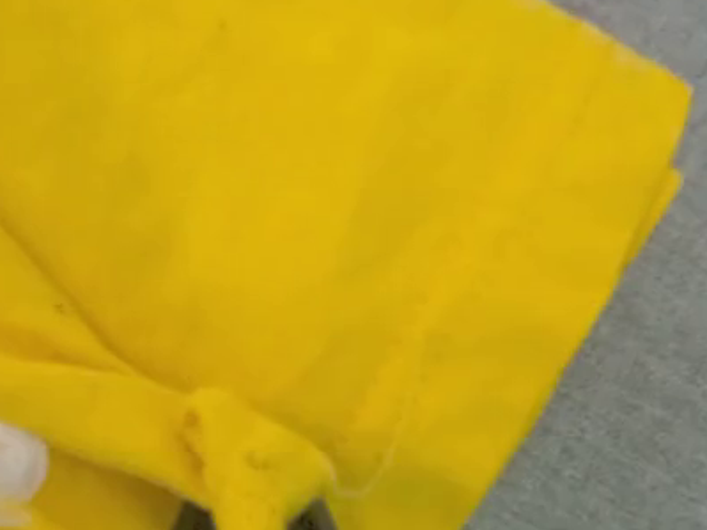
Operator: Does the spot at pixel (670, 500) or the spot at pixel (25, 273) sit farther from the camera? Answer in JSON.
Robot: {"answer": "spot at pixel (670, 500)"}
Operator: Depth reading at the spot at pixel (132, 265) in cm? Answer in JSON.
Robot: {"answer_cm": 10.5}
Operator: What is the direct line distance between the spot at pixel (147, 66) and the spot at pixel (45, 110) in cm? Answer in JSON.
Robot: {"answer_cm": 1.3}
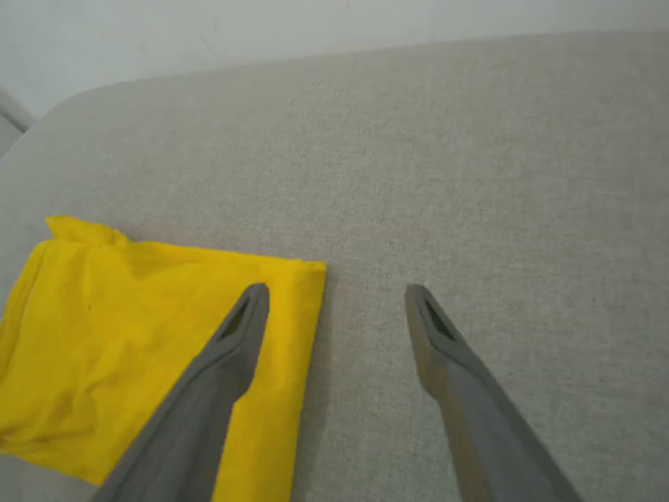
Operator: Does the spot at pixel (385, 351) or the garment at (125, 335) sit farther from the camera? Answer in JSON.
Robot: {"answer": "garment at (125, 335)"}
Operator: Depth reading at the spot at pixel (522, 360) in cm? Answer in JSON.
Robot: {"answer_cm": 16.1}
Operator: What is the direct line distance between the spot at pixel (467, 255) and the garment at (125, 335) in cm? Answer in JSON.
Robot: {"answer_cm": 20.9}
